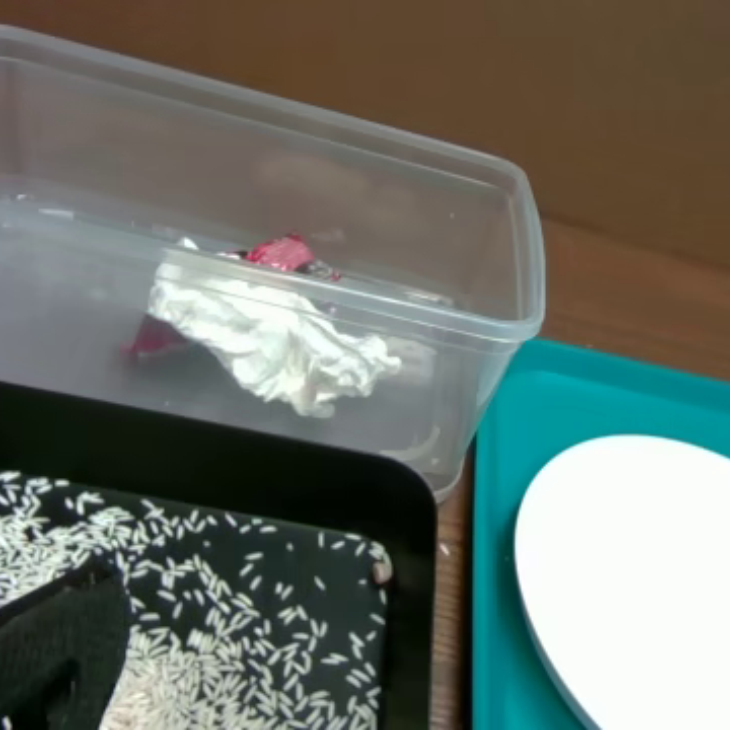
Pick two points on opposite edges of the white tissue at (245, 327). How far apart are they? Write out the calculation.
Actual size ≈ 9.3 cm
Edges: (156, 281), (369, 393)
Size in the image = √((369 − 156)² + (393 − 281)²) = 241 px
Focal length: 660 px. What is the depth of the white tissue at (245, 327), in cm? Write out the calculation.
Depth = focal length × actual size / size in the image = 660 × 9.3 / 241 = 25.5 cm
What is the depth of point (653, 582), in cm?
29.7
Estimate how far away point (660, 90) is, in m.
0.54
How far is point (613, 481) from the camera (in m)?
0.33
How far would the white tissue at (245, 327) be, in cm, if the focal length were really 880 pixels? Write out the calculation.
Depth = focal length × actual size / size in the image = 880 × 9.3 / 241 = 34.0 cm
